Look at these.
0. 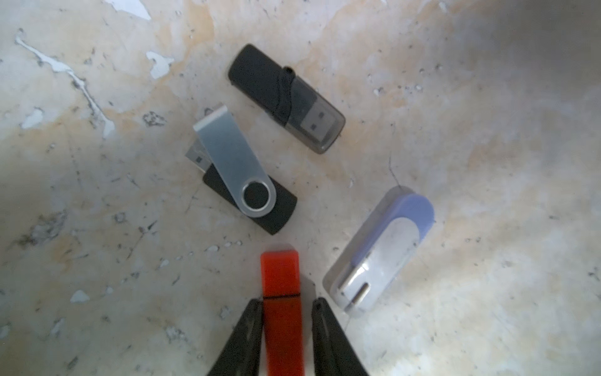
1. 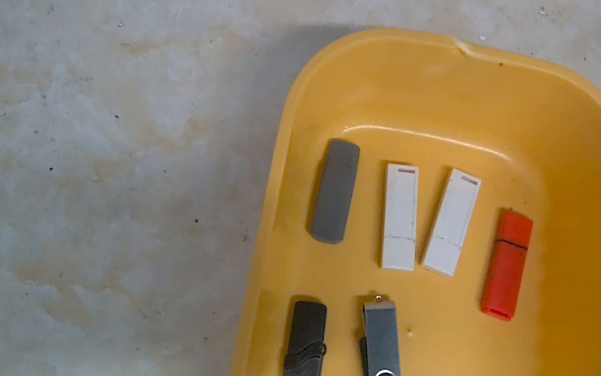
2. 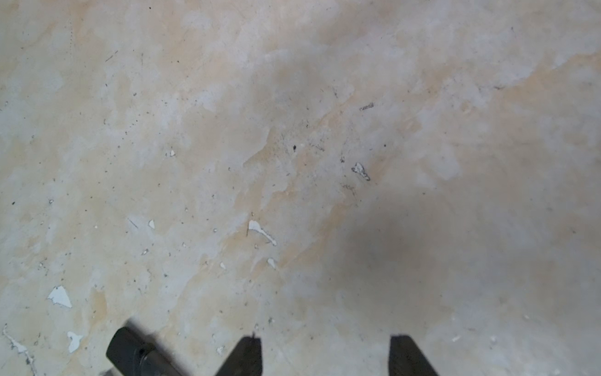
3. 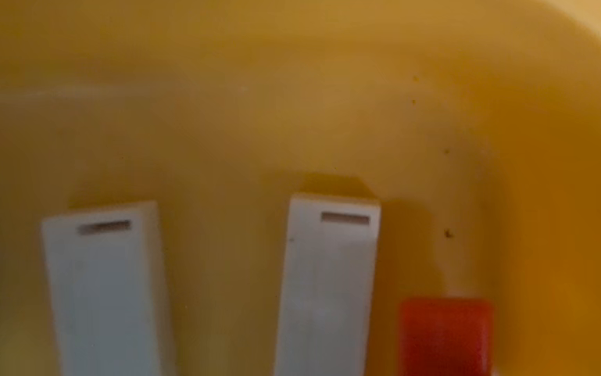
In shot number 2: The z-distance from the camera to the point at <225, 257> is eighteen centimetres.
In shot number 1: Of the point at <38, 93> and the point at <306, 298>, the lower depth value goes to the point at <306, 298>.
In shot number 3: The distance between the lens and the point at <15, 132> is twelve centimetres.
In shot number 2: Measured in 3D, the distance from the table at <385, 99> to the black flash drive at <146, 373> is nineteen centimetres.
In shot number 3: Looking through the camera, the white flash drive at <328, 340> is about eleven centimetres away.
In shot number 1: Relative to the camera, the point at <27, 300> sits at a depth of twenty-four centimetres.
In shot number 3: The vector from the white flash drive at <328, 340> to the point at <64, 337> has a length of five centimetres.
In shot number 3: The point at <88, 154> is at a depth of twelve centimetres.
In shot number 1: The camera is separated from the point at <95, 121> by twenty-seven centimetres.
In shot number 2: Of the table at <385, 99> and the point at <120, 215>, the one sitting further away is the point at <120, 215>.
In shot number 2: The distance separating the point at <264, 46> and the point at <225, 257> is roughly twelve centimetres.
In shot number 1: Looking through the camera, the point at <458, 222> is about twenty-four centimetres away.
